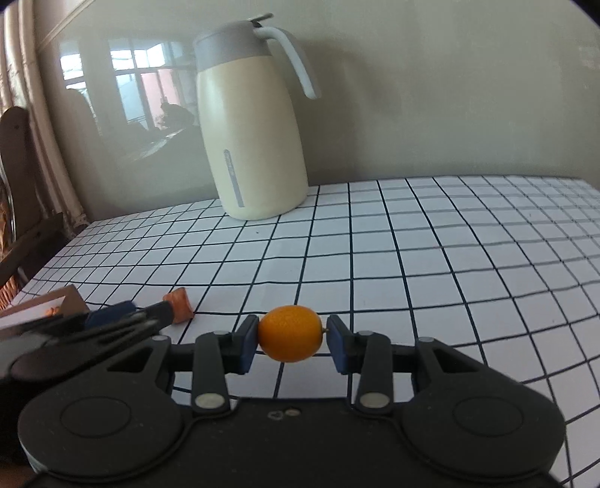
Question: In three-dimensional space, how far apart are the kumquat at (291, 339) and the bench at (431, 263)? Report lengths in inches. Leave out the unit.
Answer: 7.0

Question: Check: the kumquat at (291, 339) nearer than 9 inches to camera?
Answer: yes

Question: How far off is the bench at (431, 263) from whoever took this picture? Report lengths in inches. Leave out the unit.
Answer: 9.4

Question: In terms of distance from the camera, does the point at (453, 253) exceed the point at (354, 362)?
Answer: yes

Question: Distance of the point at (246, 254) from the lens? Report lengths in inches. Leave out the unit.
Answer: 12.3

